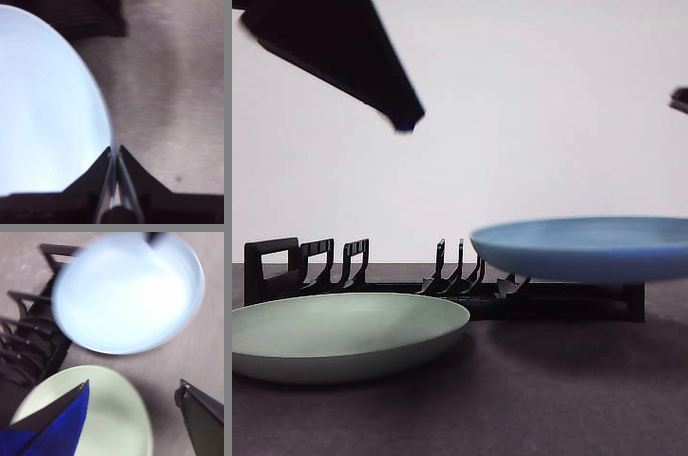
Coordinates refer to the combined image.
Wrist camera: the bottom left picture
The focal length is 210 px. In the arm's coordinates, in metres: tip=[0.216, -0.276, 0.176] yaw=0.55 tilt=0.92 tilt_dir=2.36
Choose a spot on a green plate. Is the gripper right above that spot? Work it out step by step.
Green plate: pixel (107, 418)
Where the gripper would land: (173, 428)
Gap right in the image ≈ -0.090 m
Gap up in the image ≈ 0.015 m
Image right, in the arm's axes = (cos(yaw), sin(yaw)) = (cos(0.55), sin(0.55)) = (0.853, 0.523)
Image up, in the arm's axes = (-sin(yaw), cos(yaw)) = (-0.523, 0.853)
Move = gap right * image right + gap up * image up = -0.090 * (0.853, 0.523) + 0.015 * (-0.523, 0.853) = (-0.085, -0.034) m
New position = tip + move = (0.216, -0.276) + (-0.085, -0.034) = (0.131, -0.310) m
Distance to move = sqrt((-0.085)^2 + (-0.034)^2) = 0.092 m
Lined up (within 0.02 m)? 0.092 >= 0.02, so no
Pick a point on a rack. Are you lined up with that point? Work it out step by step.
Rack: pixel (22, 339)
Where the gripper would land: (173, 428)
Gap right in the image ≈ -0.190 m
Gap up in the image ≈ 0.115 m
Image right, in the arm's axes = (cos(yaw), sin(yaw)) = (cos(0.55), sin(0.55)) = (0.853, 0.523)
Image up, in the arm's axes = (-sin(yaw), cos(yaw)) = (-0.523, 0.853)
Move = gap right * image right + gap up * image up = -0.190 * (0.853, 0.523) + 0.115 * (-0.523, 0.853) = (-0.222, -0.001) m
New position = tip + move = (0.216, -0.276) + (-0.222, -0.001) = (-0.006, -0.277) m
Distance to move = sqrt((-0.222)^2 + (-0.001)^2) = 0.222 m
Lined up (within 0.02 m)? 0.222 >= 0.02, so no
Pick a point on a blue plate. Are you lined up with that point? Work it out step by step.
Blue plate: pixel (128, 293)
Where the gripper would land: (173, 428)
Gap right in the image ≈ -0.046 m
Gap up in the image ≈ 0.201 m
Image right, in the arm's axes = (cos(yaw), sin(yaw)) = (cos(0.55), sin(0.55)) = (0.853, 0.523)
Image up, in the arm's axes = (-sin(yaw), cos(yaw)) = (-0.523, 0.853)
Move = gap right * image right + gap up * image up = -0.046 * (0.853, 0.523) + 0.201 * (-0.523, 0.853) = (-0.144, 0.147) m
New position = tip + move = (0.216, -0.276) + (-0.144, 0.147) = (0.072, -0.129) m
Distance to move = sqrt((-0.144)^2 + 0.147^2) = 0.206 m
Lined up (within 0.02 m)? 0.206 >= 0.02, so no
